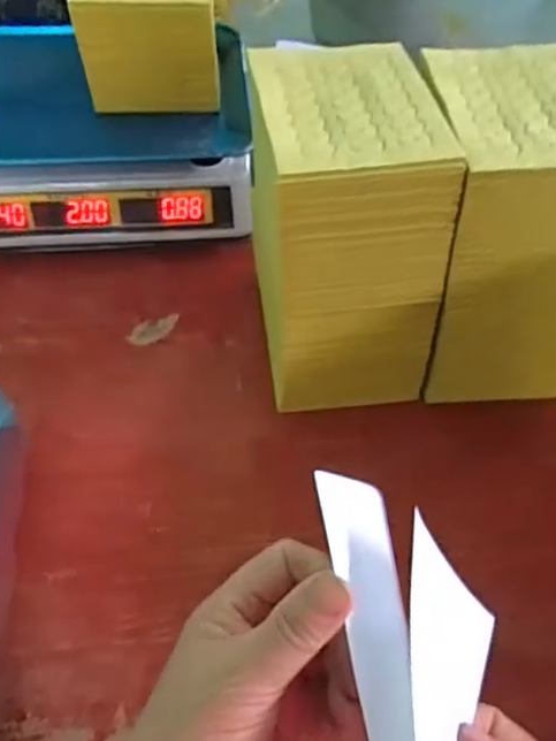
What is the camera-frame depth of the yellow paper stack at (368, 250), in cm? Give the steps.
Edge pixels: (354, 46), (366, 405)
Real span parallel to the image plane ≈ 27.7 cm
Apparent span = √((366 − 354)² + (405 − 46)²) = 359 px
Focal length ≈ 700 px
Depth = focal length × real span ÷ apparent span = 700 × 27.7 ÷ 359 = 54.0 cm
